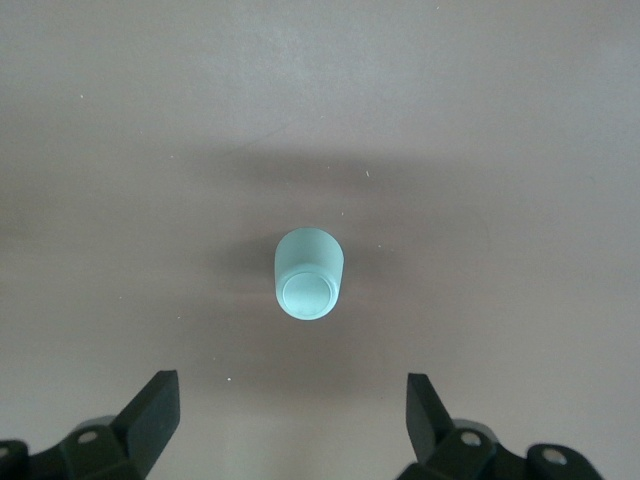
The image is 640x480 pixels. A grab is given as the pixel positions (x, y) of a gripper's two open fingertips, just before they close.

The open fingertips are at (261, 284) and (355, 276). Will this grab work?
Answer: Yes

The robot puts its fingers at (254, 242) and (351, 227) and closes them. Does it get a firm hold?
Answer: No

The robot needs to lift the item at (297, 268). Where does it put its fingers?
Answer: [[266, 274], [348, 277]]

